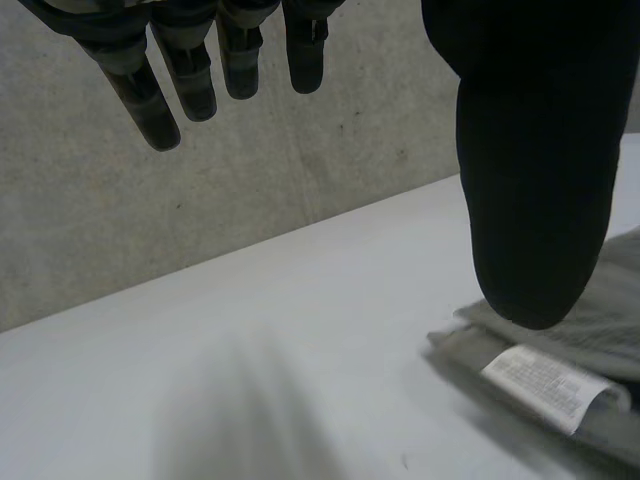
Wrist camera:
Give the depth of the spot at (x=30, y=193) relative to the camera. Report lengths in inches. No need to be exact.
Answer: 22 inches
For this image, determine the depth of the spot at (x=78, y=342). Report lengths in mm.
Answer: 491 millimeters
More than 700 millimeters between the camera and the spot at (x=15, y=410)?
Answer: nope
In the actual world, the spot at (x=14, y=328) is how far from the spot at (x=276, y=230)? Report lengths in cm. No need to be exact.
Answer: 42 centimeters
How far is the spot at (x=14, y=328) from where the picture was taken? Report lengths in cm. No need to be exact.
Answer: 57 centimeters
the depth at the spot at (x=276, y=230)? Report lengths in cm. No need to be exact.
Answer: 69 centimeters
